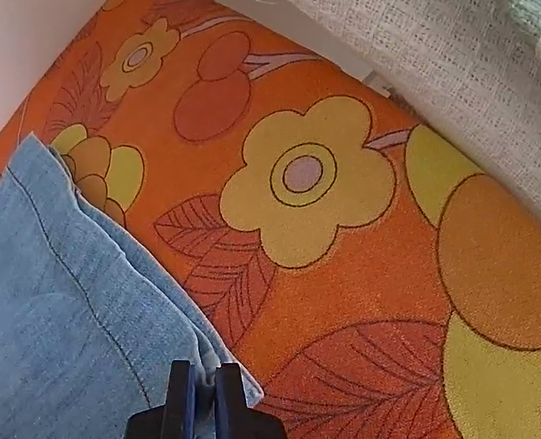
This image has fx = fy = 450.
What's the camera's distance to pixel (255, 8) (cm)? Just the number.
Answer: 42.1
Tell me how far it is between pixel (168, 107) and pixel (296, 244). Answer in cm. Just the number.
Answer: 11.5
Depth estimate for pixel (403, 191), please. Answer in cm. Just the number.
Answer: 14.7
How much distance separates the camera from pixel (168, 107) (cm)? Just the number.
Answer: 22.9
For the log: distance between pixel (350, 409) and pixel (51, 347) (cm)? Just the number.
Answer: 15.0
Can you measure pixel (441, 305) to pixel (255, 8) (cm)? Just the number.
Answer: 38.4
